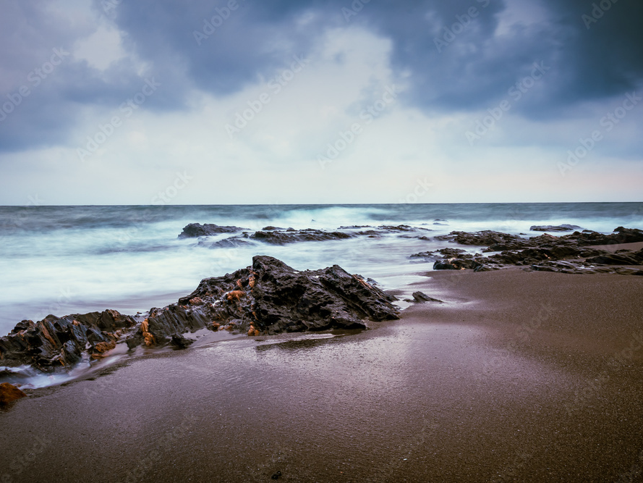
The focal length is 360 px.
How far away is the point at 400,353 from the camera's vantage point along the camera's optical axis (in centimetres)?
324

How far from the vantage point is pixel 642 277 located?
6228 millimetres

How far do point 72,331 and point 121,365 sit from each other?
100 centimetres

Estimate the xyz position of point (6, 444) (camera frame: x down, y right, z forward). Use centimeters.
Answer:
(118, -183, 200)

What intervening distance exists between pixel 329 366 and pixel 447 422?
3.64 feet

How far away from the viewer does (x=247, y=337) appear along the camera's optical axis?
405 cm

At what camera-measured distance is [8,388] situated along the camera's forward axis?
2.53m

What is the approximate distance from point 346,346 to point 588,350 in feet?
6.87

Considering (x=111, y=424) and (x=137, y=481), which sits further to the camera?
(x=111, y=424)

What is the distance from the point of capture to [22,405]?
2425 millimetres

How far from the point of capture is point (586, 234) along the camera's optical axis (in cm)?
1333

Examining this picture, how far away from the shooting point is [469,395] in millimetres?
2405

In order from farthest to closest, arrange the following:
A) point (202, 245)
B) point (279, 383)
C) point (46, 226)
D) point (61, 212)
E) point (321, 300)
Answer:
point (61, 212) > point (46, 226) > point (202, 245) > point (321, 300) > point (279, 383)

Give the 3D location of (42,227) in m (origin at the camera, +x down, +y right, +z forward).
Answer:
(-0.97, -19.00, 23.52)

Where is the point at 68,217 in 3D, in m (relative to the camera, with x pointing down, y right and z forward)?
(-2.05, -21.88, 29.95)

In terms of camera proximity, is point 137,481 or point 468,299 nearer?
point 137,481

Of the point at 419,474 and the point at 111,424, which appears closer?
the point at 419,474

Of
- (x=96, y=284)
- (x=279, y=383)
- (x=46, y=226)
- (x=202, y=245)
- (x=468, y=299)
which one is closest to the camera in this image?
(x=279, y=383)

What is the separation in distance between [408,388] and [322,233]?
17.4 metres

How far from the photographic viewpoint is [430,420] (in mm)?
2126

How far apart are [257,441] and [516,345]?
2.54 meters

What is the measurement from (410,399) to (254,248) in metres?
14.0

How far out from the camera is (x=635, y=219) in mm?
29772
